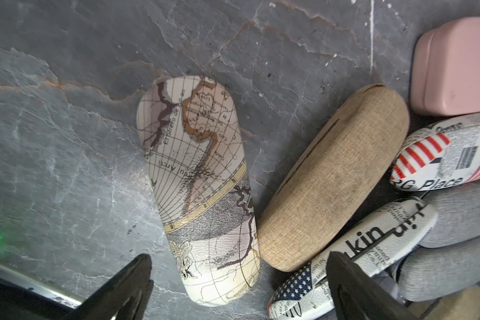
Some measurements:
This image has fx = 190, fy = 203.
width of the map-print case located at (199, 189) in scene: 2.4 inches
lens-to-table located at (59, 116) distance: 4.9 inches
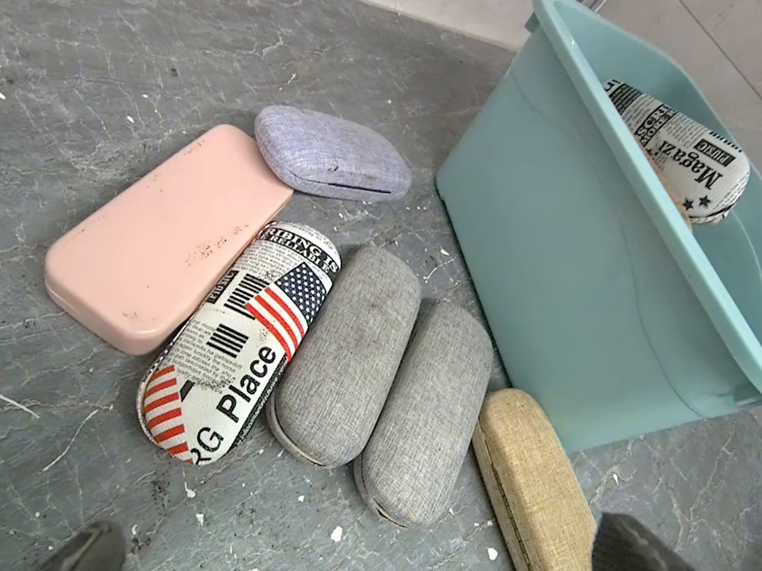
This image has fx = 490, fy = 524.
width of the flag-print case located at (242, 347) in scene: 2.3 inches
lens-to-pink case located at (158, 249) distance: 10.7 inches
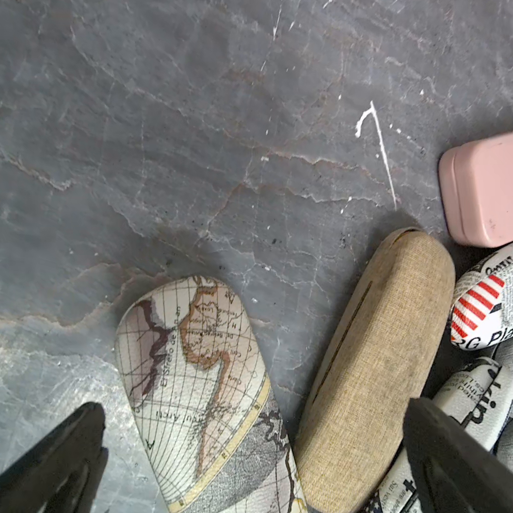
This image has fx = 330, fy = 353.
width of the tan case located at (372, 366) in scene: 2.3 inches
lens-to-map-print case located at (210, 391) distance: 5.7 inches
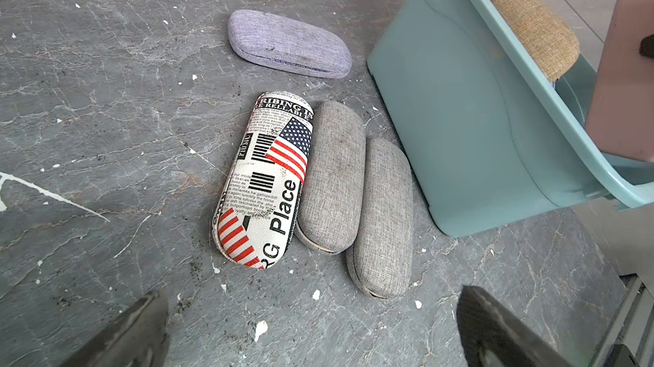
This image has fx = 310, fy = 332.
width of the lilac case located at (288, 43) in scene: 2.4 inches
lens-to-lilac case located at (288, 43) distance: 13.4 inches
